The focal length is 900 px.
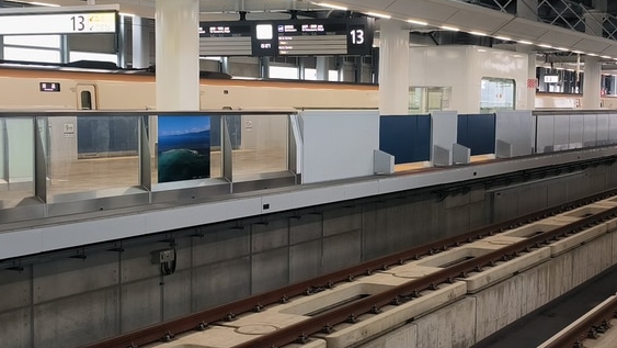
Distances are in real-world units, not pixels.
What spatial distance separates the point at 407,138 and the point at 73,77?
298 inches

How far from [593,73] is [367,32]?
15502 mm

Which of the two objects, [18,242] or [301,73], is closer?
[18,242]

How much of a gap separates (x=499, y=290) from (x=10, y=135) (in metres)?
6.35

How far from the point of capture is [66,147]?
32.7 ft

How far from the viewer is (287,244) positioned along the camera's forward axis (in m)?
13.1

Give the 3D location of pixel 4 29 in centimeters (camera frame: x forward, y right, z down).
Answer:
(2056, -677, -323)

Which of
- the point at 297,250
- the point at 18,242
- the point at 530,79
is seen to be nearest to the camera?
the point at 18,242

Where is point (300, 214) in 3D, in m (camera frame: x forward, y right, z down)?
(13.28, -0.11, 0.60)

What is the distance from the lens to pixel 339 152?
1436 cm

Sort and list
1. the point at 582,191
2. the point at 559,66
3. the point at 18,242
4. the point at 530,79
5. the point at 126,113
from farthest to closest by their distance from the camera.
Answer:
1. the point at 559,66
2. the point at 530,79
3. the point at 582,191
4. the point at 126,113
5. the point at 18,242

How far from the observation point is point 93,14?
61.8 ft

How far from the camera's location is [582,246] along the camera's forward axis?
14.6 m

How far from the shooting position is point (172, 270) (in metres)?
11.0

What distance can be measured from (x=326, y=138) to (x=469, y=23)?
38.1 feet

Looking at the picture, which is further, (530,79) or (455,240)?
(530,79)

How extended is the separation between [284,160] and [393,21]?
10.5 meters

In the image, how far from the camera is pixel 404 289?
10983 mm

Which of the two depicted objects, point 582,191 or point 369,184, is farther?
point 582,191

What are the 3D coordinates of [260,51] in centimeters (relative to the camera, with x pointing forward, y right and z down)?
(2667, -140, -360)

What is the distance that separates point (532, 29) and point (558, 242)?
14.7 m

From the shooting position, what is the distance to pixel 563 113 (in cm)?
2330

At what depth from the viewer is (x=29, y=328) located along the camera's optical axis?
9159mm
